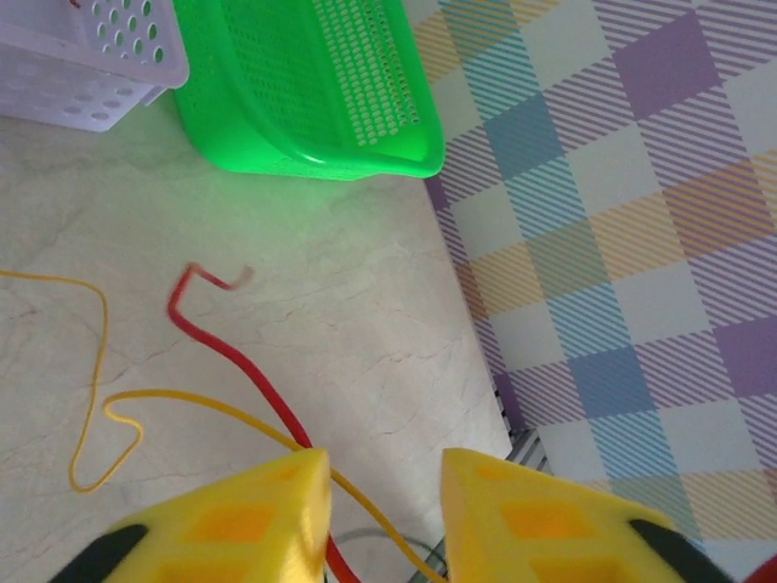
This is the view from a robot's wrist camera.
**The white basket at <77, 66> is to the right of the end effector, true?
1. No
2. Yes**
1

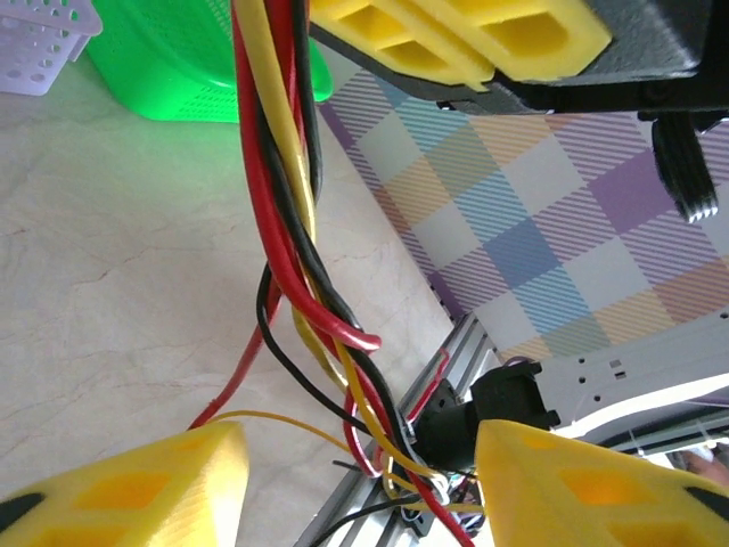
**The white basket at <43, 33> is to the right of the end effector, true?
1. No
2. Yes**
1

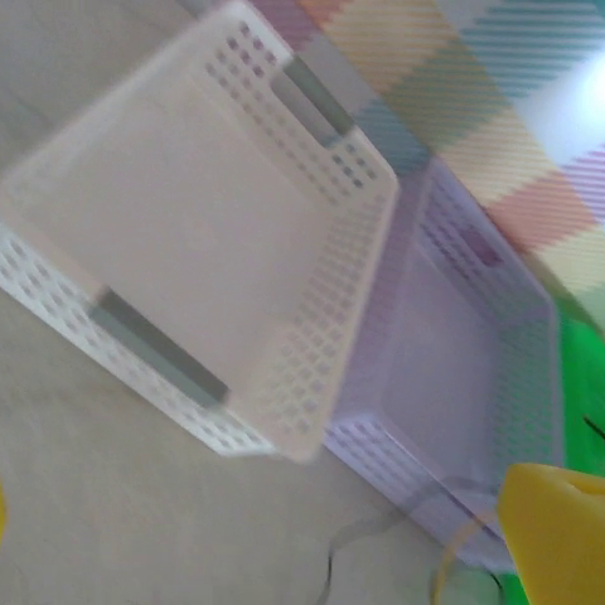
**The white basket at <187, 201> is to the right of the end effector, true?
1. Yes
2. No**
2

